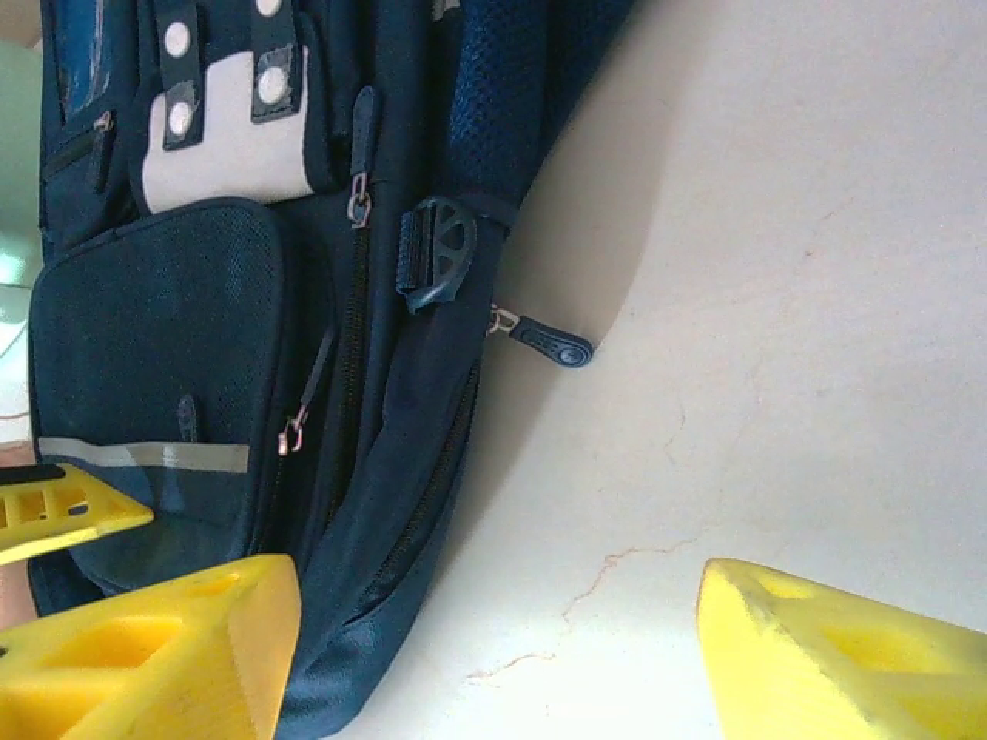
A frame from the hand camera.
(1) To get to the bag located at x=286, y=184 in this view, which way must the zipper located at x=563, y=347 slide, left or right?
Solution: left
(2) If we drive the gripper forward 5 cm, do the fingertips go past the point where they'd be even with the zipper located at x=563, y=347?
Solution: no
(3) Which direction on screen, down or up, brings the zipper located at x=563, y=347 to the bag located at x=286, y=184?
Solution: up
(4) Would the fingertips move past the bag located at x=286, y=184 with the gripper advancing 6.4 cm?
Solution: no
